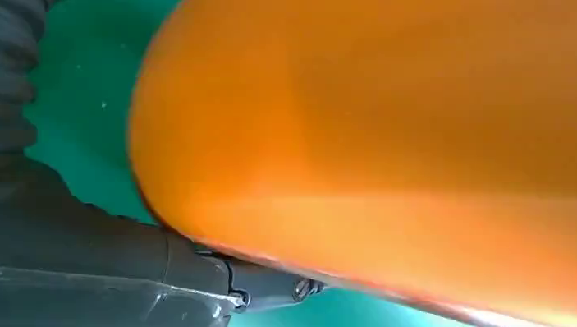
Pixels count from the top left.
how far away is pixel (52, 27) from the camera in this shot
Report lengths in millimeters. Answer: That's 140 millimeters.
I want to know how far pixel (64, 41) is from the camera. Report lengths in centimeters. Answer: The camera is 14.4 centimeters from pixel (64, 41).
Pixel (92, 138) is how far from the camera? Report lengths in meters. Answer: 0.170 meters from the camera.
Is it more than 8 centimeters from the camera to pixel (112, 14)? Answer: Yes
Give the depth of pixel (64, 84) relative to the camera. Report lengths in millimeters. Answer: Roughly 153 millimeters from the viewpoint.
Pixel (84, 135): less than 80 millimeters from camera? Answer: No
